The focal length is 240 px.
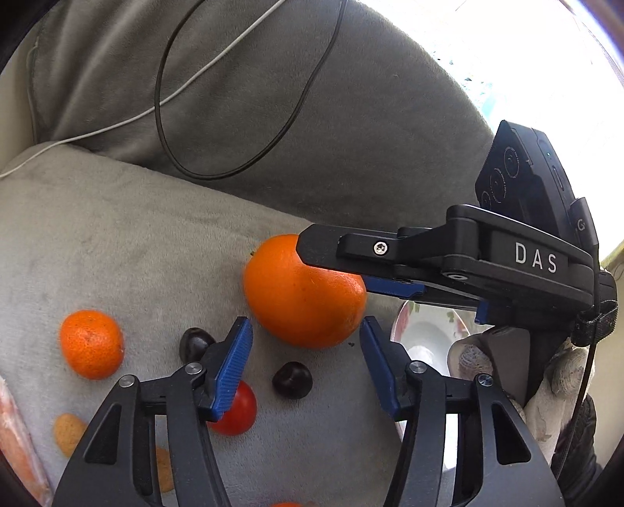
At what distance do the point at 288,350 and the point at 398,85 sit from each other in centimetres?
20.9

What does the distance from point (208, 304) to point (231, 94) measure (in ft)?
0.486

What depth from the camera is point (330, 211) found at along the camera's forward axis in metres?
0.251

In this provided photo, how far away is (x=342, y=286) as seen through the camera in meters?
0.122

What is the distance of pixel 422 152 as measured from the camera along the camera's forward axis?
19.1 cm

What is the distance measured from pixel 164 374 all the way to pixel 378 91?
23.3 cm

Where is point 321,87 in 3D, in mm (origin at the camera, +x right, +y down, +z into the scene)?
(11, -125, 142)

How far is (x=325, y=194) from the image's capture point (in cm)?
23.2

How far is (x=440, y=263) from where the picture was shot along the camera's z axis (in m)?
0.072

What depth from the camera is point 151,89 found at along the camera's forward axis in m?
0.119

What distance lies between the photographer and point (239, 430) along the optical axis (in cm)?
9.4

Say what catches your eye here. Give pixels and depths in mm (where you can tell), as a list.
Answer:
- pale yellowish fruit [68,432]
- grey sofa cushion [116,242]: 118 mm

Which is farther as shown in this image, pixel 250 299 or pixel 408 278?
pixel 250 299

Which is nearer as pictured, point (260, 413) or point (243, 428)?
point (243, 428)

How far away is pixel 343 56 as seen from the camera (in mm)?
121

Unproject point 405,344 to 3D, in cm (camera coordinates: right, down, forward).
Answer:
(8.6, 7.5, 19.0)

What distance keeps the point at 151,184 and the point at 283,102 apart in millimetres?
119

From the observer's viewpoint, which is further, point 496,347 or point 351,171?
point 351,171
